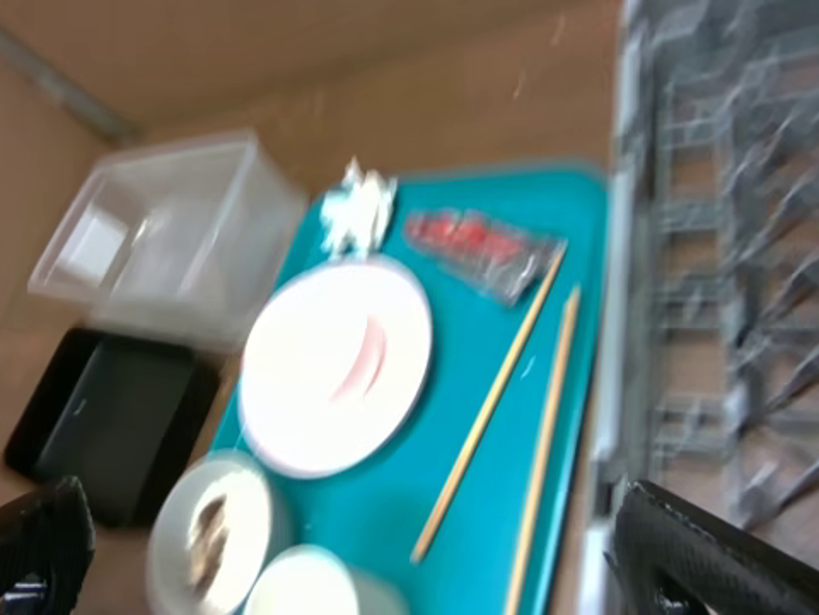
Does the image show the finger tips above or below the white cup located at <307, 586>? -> Above.
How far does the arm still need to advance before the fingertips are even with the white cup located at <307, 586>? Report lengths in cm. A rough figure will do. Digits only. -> 14
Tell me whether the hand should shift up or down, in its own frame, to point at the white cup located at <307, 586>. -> down
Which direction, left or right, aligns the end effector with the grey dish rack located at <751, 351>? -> right
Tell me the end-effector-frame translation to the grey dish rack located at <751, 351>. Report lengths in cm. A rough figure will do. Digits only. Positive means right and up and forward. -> (22, -8, 20)
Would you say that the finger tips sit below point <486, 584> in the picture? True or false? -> False.
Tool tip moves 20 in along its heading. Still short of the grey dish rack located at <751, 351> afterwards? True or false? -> False.
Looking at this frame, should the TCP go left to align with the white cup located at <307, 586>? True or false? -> True.
